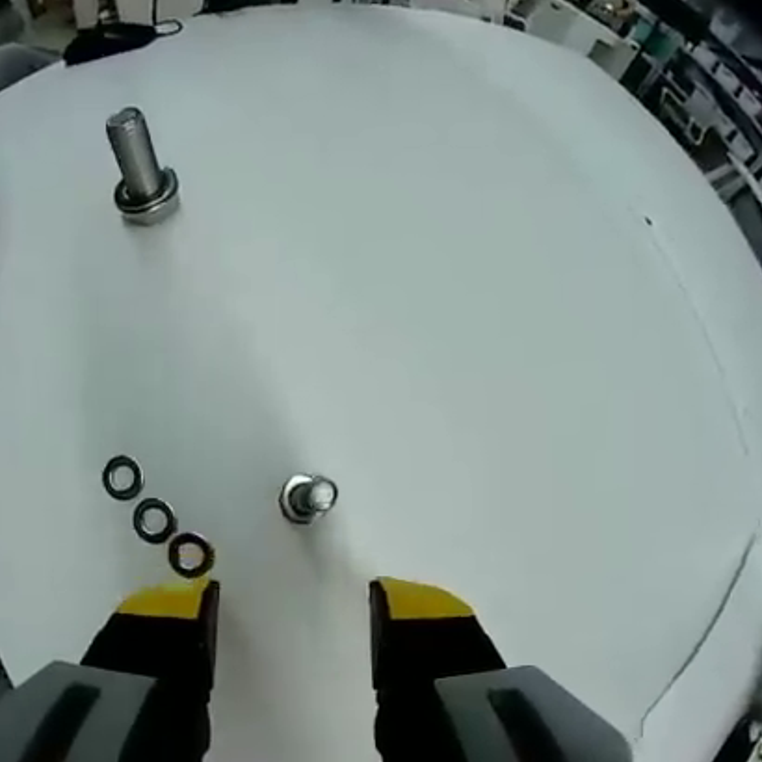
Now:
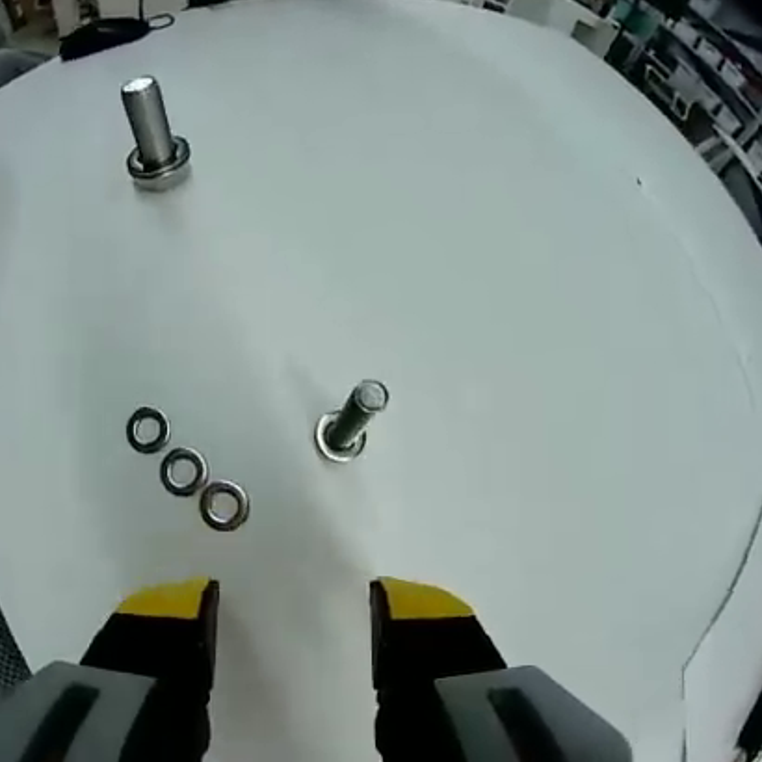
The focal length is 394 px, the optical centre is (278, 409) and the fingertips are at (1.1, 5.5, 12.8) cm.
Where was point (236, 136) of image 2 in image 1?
[230, 163]
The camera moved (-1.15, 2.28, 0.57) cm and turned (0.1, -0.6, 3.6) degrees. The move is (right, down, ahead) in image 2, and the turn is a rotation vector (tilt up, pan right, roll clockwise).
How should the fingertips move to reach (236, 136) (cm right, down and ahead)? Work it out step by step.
Same point in image 1: (230, 163)
Lens distortion: too large to triangulate
Depth by eye ≈ 20.3 cm
Right of the camera ≈ -2.6 cm
Down from the camera ≈ -17.2 cm
Offset = (right, down, depth) - fingertips = (-2.6, -17.2, 20.3) - (1.1, 5.5, 12.8) = (-3.7, -22.7, 7.5) cm
Between the fingers? no
